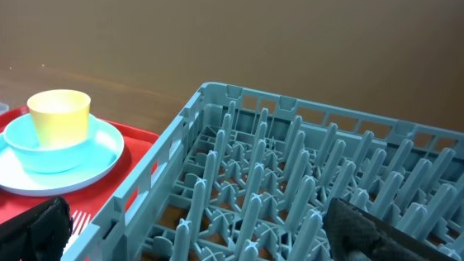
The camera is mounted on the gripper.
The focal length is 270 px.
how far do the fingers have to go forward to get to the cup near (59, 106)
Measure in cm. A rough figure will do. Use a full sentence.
The axial distance from the jaws to the cup near (59, 106) is 26 cm.
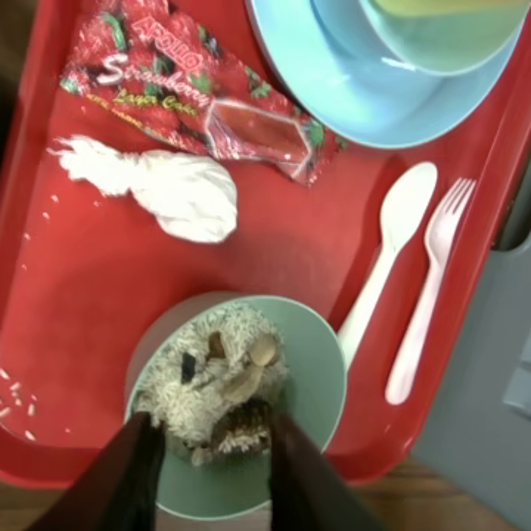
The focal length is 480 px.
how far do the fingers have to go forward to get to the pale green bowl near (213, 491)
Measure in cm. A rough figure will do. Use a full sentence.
The axial distance from the jaws to the pale green bowl near (213, 491) is 11 cm.
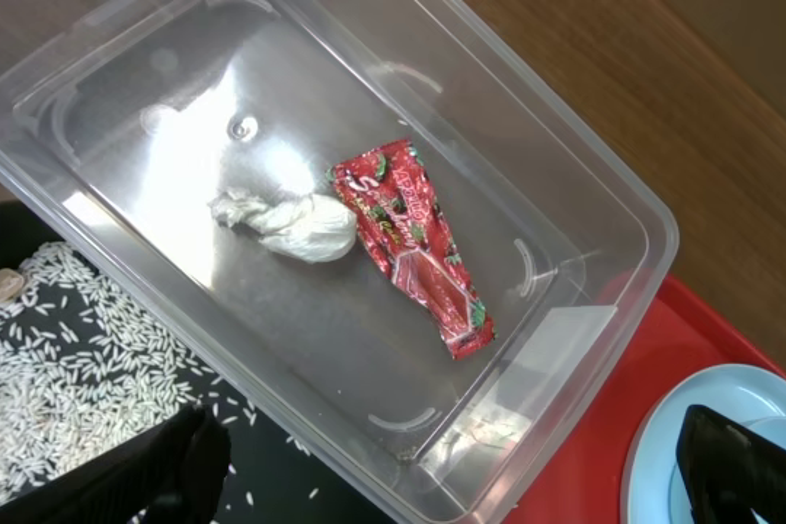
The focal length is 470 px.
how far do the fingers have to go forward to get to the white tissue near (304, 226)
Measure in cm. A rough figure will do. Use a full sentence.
The axial distance from the jaws to the white tissue near (304, 226) is 16 cm.
